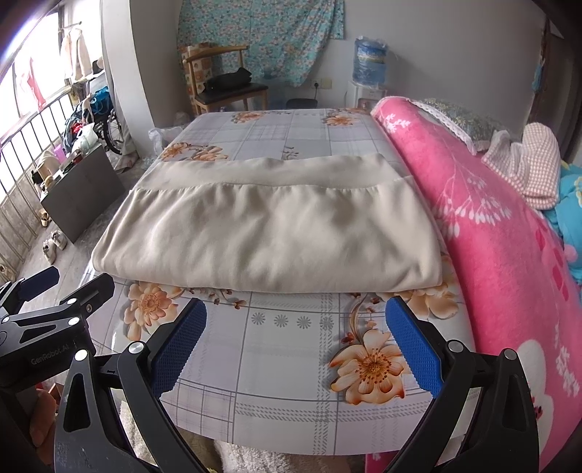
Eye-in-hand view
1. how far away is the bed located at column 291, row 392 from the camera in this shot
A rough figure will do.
7 inches
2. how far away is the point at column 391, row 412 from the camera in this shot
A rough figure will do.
6 inches
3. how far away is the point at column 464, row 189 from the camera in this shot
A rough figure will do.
12 inches
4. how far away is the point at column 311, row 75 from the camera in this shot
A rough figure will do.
58 inches
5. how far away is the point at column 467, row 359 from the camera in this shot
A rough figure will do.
2 inches
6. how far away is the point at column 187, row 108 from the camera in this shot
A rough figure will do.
60 inches
